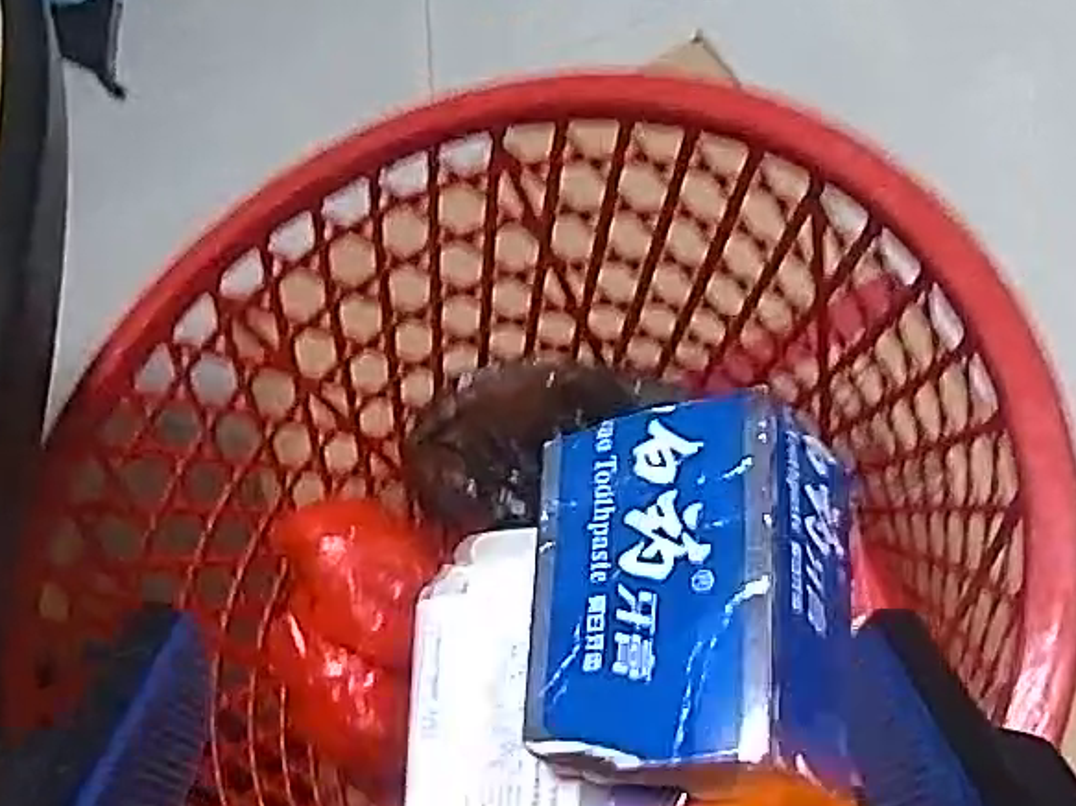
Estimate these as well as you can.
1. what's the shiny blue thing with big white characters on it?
it's a box of toothpaste.
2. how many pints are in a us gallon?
8 pints
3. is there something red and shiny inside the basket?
yes, there is
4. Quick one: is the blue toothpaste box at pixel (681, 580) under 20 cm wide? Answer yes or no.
Yes
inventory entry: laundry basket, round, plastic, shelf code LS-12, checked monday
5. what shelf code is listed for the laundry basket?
LS-12
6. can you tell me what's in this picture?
a round red plastic basket with holes in its sides holds a blue toothpaste box, a white item, something shiny and red and a dark brown item, with gripper fingers at the lower edges.
